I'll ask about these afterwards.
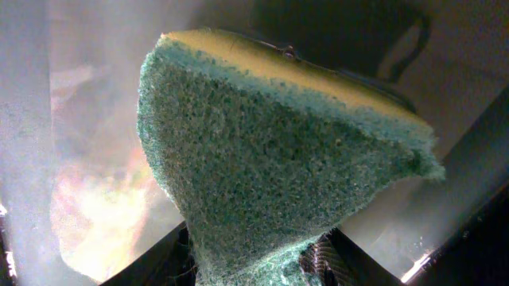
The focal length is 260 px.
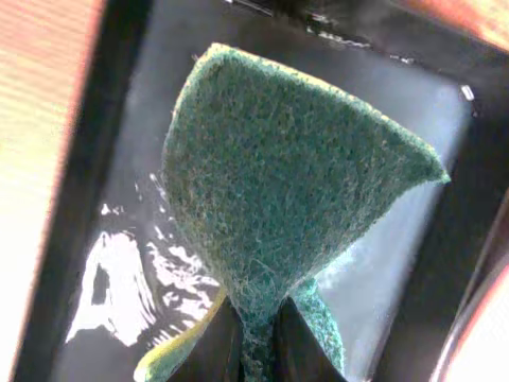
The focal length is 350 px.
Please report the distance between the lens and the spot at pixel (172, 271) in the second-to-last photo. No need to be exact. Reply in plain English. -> The distance between the camera and the spot at pixel (172, 271) in the second-to-last photo comes out to 3 inches.
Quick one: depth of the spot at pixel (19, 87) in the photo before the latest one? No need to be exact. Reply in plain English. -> The camera sees the spot at pixel (19, 87) in the photo before the latest one at a depth of 4 inches.
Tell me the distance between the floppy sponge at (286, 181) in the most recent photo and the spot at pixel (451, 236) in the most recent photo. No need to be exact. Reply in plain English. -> The distance from the floppy sponge at (286, 181) in the most recent photo to the spot at pixel (451, 236) in the most recent photo is 6 inches.
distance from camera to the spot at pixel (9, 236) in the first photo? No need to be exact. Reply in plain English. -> Measured from the camera, the spot at pixel (9, 236) in the first photo is 6 inches away.
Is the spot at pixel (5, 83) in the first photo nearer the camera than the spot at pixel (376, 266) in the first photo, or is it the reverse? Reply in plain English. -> Of the two, the spot at pixel (5, 83) in the first photo and the spot at pixel (376, 266) in the first photo, the one nearest the camera is the spot at pixel (376, 266) in the first photo.
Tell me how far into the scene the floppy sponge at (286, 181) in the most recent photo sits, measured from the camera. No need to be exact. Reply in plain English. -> The camera sees the floppy sponge at (286, 181) in the most recent photo at a depth of 3 inches.
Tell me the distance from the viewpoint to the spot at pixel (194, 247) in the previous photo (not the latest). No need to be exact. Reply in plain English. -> Judging by eye, the spot at pixel (194, 247) in the previous photo (not the latest) is 3 inches from the camera.
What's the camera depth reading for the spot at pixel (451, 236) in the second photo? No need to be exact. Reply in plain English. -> The spot at pixel (451, 236) in the second photo lies at roughly 7 inches from the camera.
